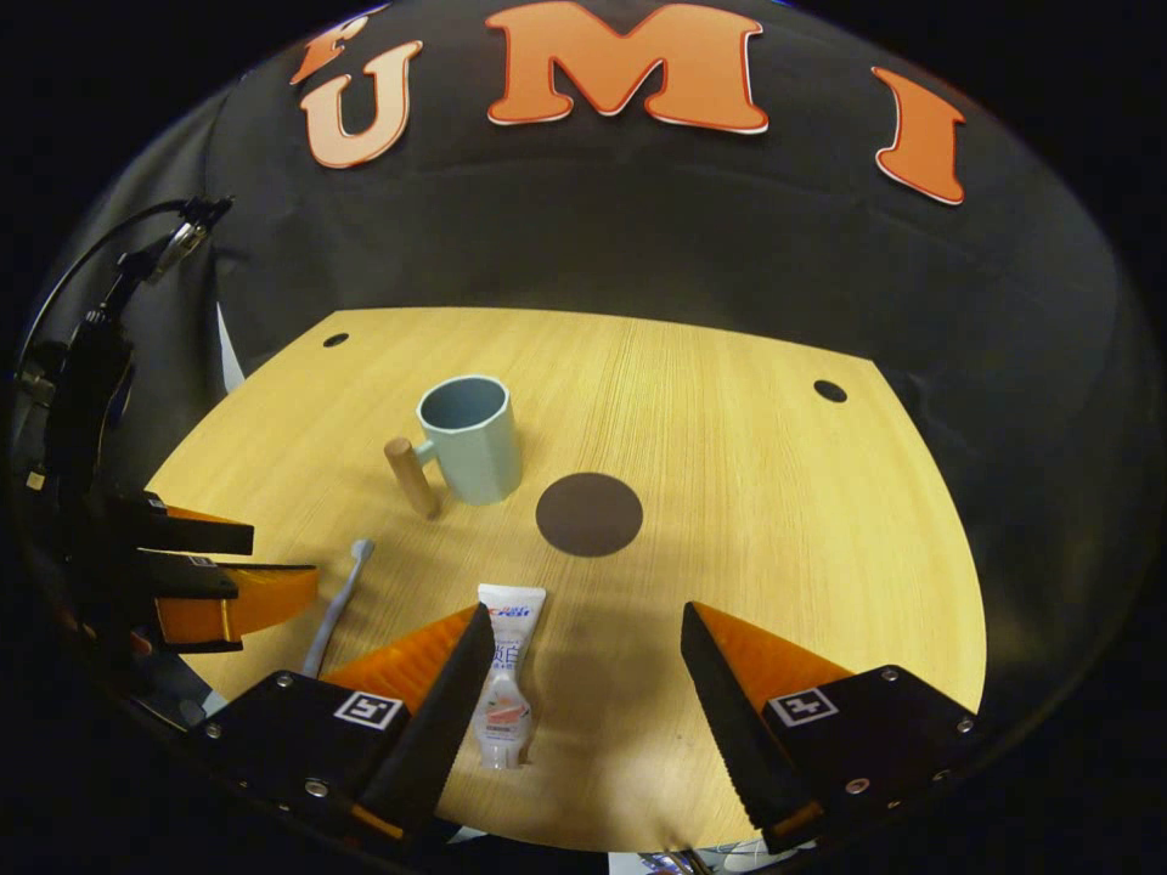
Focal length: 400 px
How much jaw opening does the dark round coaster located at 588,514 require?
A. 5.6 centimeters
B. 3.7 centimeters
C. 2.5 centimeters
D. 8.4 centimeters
D

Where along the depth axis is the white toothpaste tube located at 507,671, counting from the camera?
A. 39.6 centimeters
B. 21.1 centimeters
B

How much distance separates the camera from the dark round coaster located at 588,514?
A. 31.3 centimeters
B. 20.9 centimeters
A

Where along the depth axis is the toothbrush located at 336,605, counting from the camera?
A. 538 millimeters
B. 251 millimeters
B

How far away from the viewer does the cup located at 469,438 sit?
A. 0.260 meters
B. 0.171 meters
A

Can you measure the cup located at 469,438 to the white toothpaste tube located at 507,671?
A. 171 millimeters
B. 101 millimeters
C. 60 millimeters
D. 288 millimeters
A

